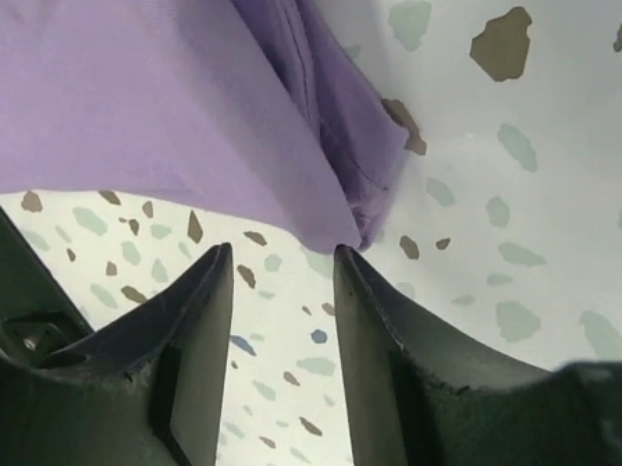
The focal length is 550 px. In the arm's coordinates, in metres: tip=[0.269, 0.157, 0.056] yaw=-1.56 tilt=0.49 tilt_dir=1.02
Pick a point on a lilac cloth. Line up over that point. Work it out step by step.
Lilac cloth: pixel (73, 25)
Going straight down, the gripper lands at: (301, 226)
Error right in the picture ≈ -0.085 m
Error up in the picture ≈ 0.043 m
Picture right, in the arm's axes = (cos(yaw), sin(yaw)) = (cos(-1.56), sin(-1.56)) = (0.011, -1.000)
Picture up, in the arm's axes = (-sin(yaw), cos(yaw)) = (1.000, 0.011)
Move = error right × picture right + error up × picture up = -0.085 × (0.011, -1.000) + 0.043 × (1.000, 0.011) = (0.042, 0.085) m
Goal = tip + move = (0.269, 0.157) + (0.042, 0.085) = (0.311, 0.242) m
Distance to move = √(0.042² + 0.085²) = 0.095 m
Lined up before the move (within 0.02 m)? 0.095 ≥ 0.02, so no
